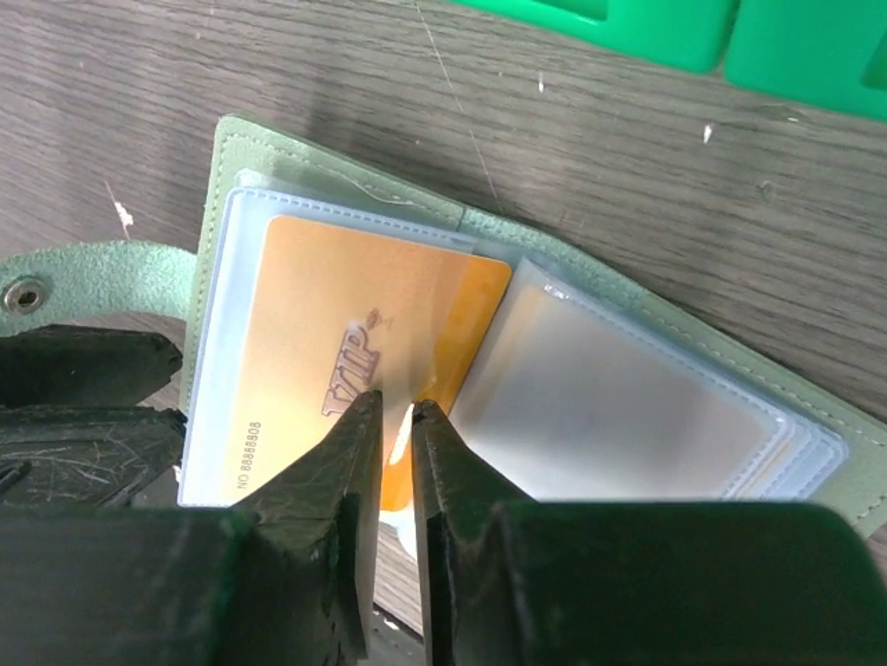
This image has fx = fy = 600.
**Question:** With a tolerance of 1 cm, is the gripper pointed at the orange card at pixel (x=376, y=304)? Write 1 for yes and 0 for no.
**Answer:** 0

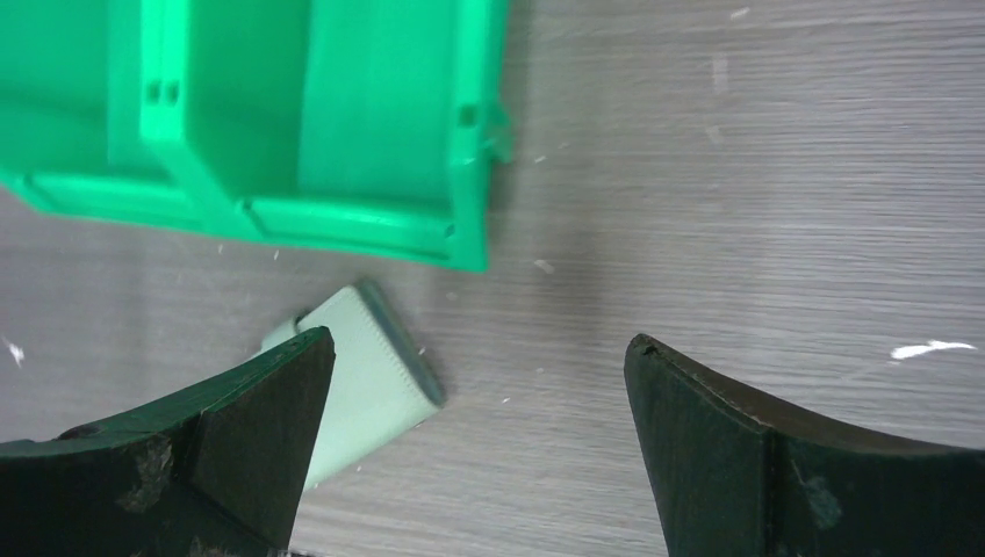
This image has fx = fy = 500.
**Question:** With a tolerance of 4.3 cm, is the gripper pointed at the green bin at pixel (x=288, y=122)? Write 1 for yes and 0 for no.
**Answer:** 0

